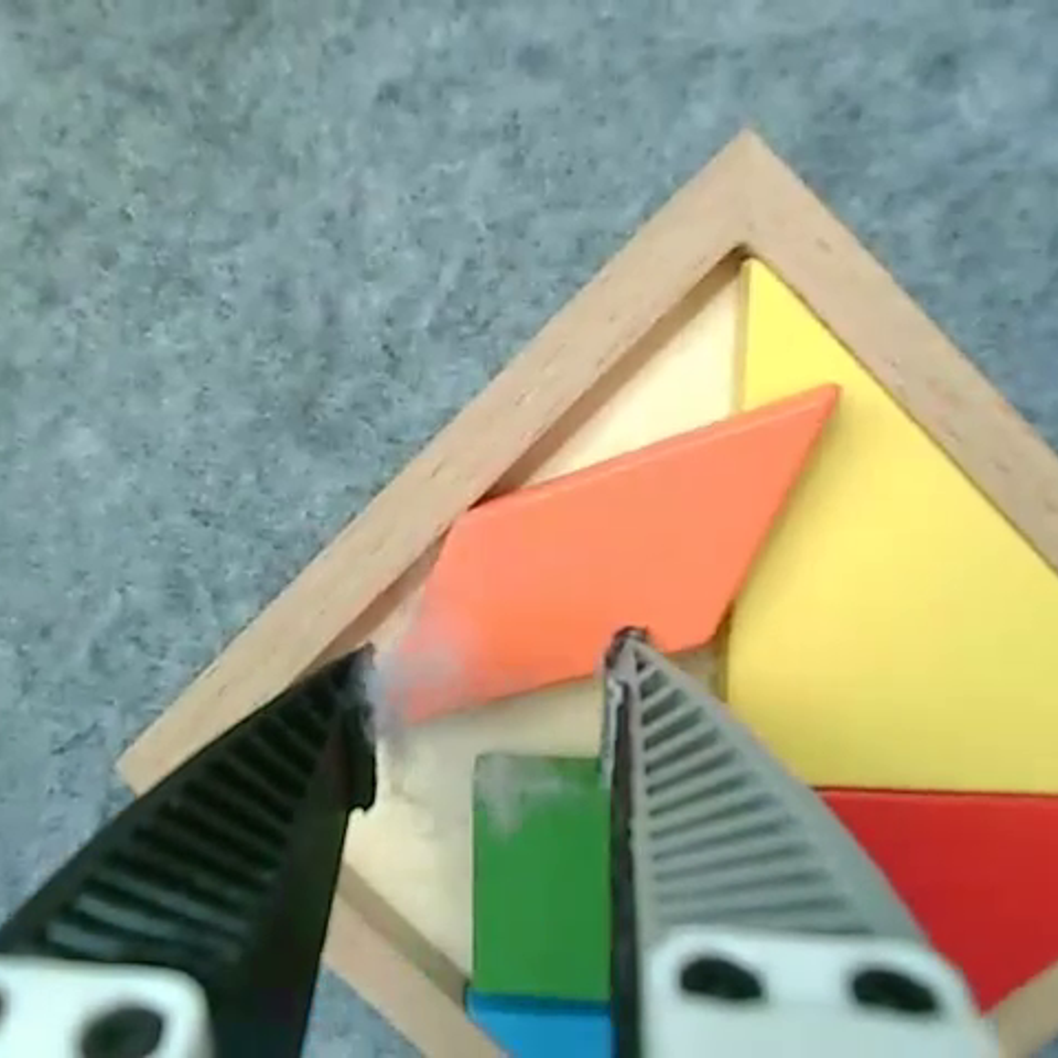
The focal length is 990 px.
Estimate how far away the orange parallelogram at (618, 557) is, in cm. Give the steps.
Physical size ≈ 2.1 cm
Endpoints: (587, 467), (642, 626)
Size in pixels = sqrt((642 - 587)^2 + (626 - 467)^2) = 168 px
Distance = focal length * physical size / size in pixels = 990 * 2.1 / 168 = 12.4 cm
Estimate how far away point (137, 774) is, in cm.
14.3
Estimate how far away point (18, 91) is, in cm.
13.3
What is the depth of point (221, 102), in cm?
13.0
